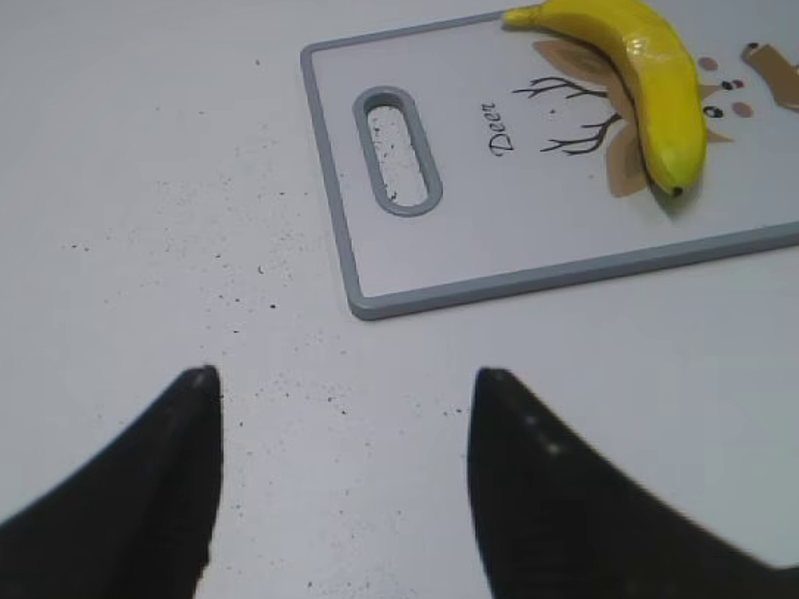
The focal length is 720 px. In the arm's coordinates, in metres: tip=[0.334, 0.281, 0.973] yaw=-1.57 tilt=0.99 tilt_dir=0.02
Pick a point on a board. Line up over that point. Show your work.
Board: at (365, 290)
Spot straight below the gripper: below the image
Gap right in the image ≈ 0.007 m
Gap up in the image ≈ 0.150 m
Image right, in the arm's axes = (cos(yaw), sin(yaw)) = (cos(-1.57), sin(-1.57)) = (0.001, -1.000)
Image up, in the arm's axes = (-sin(yaw), cos(yaw)) = (1.000, 0.001)
Move = gap right × image right + gap up × image up = 0.007 × (0.001, -1.000) + 0.150 × (1.000, 0.001) = (0.150, -0.007) m
Goal = tip + move = (0.334, 0.281) + (0.150, -0.007) = (0.484, 0.274) m
Distance to move = √(0.150² + (-0.007)²) = 0.150 m
Lined up before moving (within 0.02 m)? 0.150 ≥ 0.02, so no
